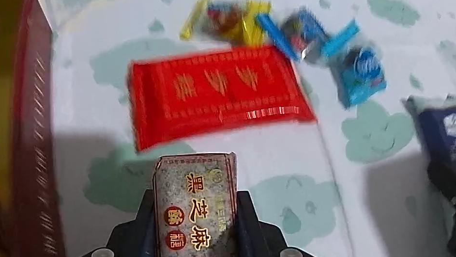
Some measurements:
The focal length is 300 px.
Let me know the depth of the large red packet at (204,92).
[A] 295 mm
[B] 172 mm
[B] 172 mm
Longest visible extent of the large red packet at (204,92)?
[A] 52 mm
[B] 415 mm
[C] 208 mm
[D] 104 mm
[D] 104 mm
